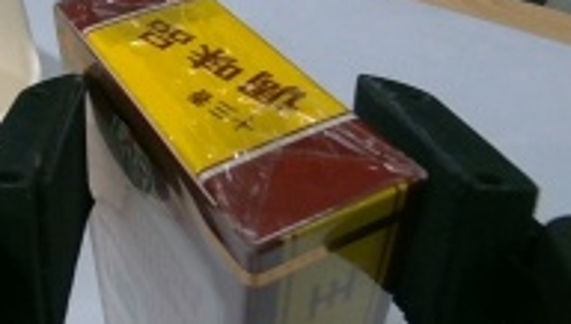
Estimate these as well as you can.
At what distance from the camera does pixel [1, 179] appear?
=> The depth is 6.9 cm.
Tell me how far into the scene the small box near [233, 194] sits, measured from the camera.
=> It's about 7.3 cm away.
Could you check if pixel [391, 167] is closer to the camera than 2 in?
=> nope
